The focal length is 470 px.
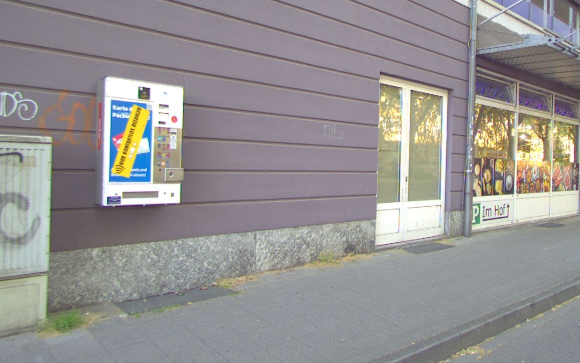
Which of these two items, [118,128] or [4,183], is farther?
[118,128]

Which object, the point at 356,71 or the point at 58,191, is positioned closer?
the point at 58,191

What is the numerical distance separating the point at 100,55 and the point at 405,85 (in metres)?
4.45

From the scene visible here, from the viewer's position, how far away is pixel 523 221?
31.5 feet

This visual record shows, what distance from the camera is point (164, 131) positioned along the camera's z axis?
4.22 m

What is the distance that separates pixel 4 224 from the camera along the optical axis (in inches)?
135

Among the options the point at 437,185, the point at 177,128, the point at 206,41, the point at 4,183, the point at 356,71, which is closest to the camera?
the point at 4,183

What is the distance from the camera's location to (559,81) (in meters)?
10.5

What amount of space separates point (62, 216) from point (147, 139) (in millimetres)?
894

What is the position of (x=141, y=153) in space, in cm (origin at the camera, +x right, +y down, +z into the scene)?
(-125, -23, 407)

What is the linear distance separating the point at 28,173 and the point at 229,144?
1.91 metres

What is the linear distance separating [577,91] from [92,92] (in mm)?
11687

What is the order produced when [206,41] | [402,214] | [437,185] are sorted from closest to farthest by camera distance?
1. [206,41]
2. [402,214]
3. [437,185]

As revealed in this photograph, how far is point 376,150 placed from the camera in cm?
644

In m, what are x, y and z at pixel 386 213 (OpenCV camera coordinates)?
(1.43, 0.46, 6.83)

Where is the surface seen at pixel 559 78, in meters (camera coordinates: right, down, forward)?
(6.21, -2.28, 10.22)

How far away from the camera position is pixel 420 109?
7.36m

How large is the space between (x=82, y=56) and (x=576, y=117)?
1197 cm

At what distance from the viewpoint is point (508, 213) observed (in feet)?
30.5

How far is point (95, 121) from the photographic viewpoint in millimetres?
4108

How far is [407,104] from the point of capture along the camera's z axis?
7.01 meters

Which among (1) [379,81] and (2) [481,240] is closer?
(1) [379,81]

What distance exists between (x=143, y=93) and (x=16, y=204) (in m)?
1.24
